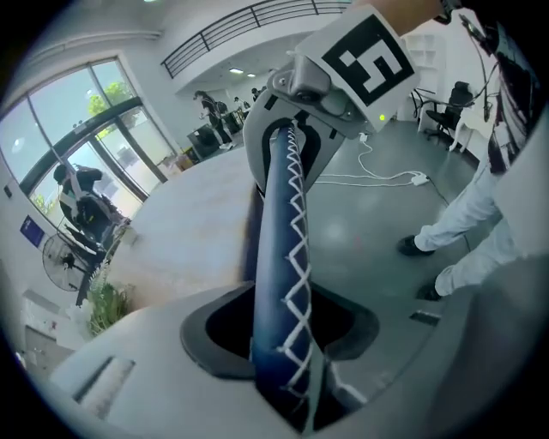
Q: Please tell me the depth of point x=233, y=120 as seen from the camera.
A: 446.1 centimeters
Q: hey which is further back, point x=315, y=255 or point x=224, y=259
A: Point x=315, y=255
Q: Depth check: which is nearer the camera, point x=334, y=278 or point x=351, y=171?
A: Point x=334, y=278
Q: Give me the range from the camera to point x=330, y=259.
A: 85.3 centimeters
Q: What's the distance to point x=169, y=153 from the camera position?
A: 303.0 centimeters
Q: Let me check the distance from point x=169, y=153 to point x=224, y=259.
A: 473.2 centimeters
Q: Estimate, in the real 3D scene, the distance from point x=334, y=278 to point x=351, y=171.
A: 112.8 centimeters
